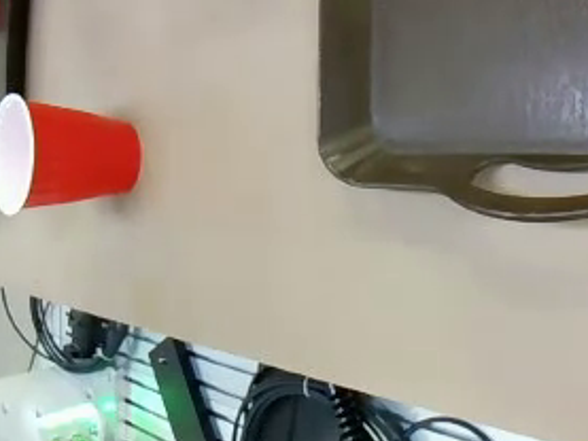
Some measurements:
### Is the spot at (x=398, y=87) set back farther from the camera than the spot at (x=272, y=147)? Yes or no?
no

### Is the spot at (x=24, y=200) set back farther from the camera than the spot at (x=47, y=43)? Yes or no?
no

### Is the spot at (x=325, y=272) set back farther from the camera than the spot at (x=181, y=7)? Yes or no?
no

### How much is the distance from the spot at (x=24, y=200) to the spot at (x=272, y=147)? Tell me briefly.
Looks like 8.1 inches.

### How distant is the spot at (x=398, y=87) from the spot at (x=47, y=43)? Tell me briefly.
roughly 19.6 inches

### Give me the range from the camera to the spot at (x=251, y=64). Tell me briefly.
21.1 inches, roughly.

